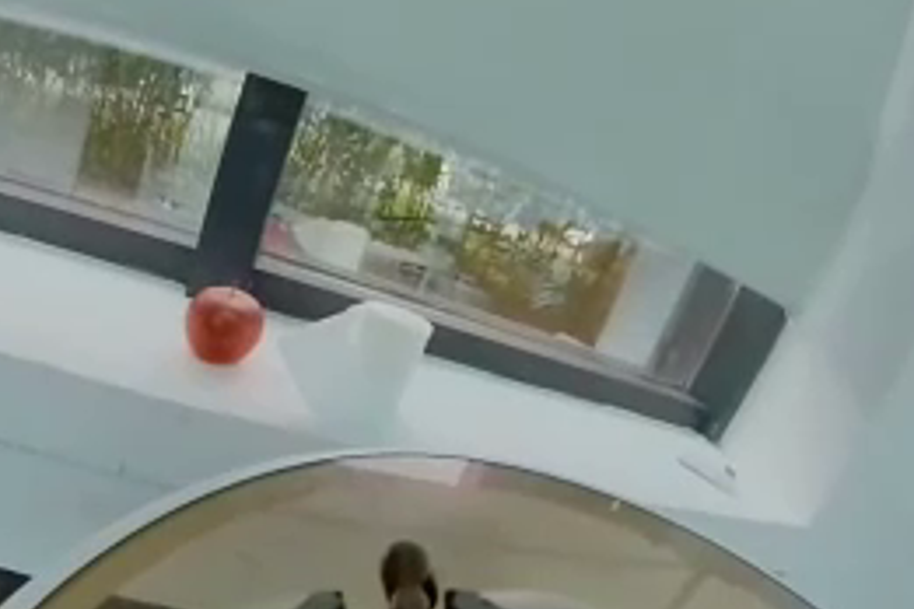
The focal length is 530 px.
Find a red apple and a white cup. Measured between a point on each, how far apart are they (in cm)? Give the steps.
Red apple: pixel (222, 323), depth ~ 50.5 cm
White cup: pixel (365, 355), depth ~ 53.6 cm
Difference in the image plane ~ 14.4 cm
Depth difference = 53.6 - 50.5 = 3.1 cm
Distance = sqrt(difference in the image plane**2 + depth difference**2) = sqrt(14.4**2 + 3.1**2) = 14.7 cm
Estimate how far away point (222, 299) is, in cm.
51.1
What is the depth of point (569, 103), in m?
0.58
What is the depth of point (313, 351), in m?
0.53
